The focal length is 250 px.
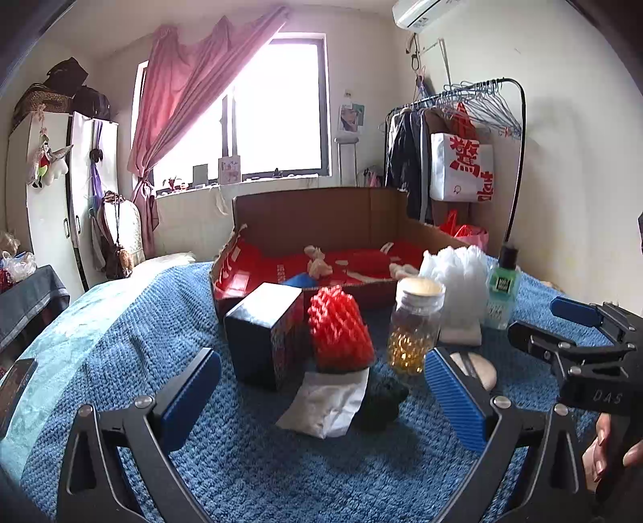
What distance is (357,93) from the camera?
160.5 centimetres

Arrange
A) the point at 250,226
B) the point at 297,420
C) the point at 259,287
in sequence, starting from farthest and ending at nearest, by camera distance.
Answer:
the point at 250,226
the point at 259,287
the point at 297,420

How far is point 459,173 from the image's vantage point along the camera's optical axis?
92.0cm

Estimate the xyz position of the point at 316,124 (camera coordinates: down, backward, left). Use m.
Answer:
(-1.303, -1.783, 0.054)

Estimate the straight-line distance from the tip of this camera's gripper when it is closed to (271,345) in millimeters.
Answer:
52

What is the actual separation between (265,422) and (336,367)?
7.5 cm

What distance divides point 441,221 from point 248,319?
1.18m

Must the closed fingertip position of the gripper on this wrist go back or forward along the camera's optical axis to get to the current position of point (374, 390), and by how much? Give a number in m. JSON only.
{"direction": "forward", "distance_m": 0.019}

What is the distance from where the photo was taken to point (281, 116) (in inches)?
67.40

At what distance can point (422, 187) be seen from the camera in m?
1.07

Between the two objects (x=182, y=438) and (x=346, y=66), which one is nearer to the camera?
(x=182, y=438)

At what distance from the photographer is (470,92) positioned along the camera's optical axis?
0.78 meters

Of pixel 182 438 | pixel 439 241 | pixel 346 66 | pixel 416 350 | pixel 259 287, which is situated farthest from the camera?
pixel 346 66

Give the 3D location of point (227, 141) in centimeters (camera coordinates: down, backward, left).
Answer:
(-113.3, -169.5, 78.0)

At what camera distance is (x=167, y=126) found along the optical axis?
55.68 inches

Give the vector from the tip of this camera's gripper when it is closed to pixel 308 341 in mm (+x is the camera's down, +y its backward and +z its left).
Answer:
(29, -117, 14)

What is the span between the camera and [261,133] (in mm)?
1735

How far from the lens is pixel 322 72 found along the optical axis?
1562mm

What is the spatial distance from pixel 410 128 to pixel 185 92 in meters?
1.72

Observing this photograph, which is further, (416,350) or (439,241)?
(439,241)

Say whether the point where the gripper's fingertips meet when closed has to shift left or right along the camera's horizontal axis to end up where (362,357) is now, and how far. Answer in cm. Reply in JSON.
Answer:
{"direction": "right", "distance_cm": 3.3}

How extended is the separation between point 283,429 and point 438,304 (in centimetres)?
14.8

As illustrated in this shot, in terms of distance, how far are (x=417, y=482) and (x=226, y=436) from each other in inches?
5.13

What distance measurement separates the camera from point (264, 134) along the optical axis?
1.75m

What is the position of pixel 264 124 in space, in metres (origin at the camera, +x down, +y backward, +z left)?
(-1.278, -1.711, 0.481)

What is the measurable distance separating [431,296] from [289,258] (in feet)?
1.20
